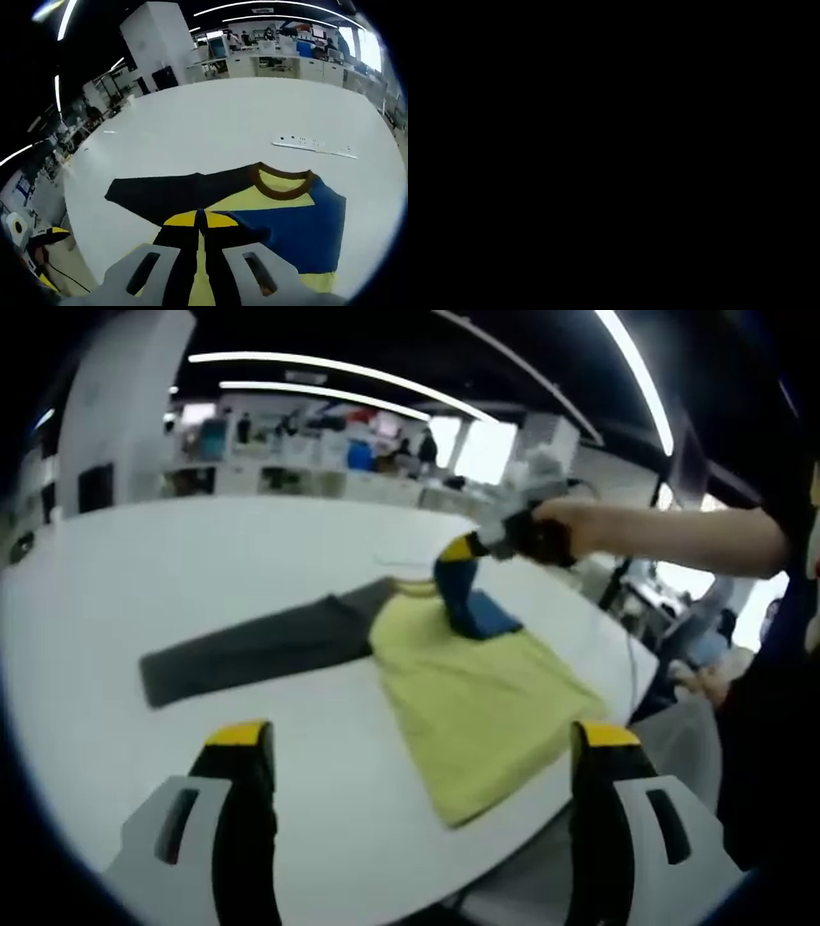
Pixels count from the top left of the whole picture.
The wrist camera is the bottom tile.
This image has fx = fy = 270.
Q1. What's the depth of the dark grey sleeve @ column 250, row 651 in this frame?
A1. 0.289 m

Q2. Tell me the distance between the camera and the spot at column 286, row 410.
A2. 4.320 m

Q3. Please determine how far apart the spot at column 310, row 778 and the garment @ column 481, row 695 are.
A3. 0.236 m

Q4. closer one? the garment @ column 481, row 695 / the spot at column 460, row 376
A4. the garment @ column 481, row 695

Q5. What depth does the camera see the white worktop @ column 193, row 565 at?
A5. 0.386 m

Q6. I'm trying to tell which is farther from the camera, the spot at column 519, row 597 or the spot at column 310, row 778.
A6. the spot at column 519, row 597

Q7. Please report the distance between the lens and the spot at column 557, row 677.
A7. 0.426 m

